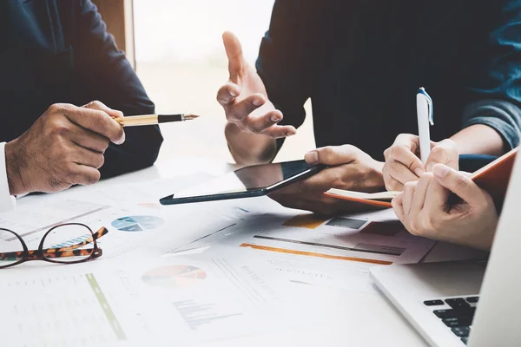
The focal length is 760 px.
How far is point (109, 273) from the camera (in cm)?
88.1
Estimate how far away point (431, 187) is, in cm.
85.0
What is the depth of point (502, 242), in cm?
64.9
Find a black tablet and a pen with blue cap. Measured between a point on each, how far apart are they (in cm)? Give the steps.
Black tablet: at (245, 183), depth ≈ 104.2 cm
Pen with blue cap: at (424, 122), depth ≈ 101.9 cm
Offset in the image plane ≈ 25.4 cm
Depth offset = 104.2 − 101.9 = 2.3 cm
Total distance = √(offset in the image plane² + depth offset²) = √(25.4² + 2.3²) = 25.5 cm
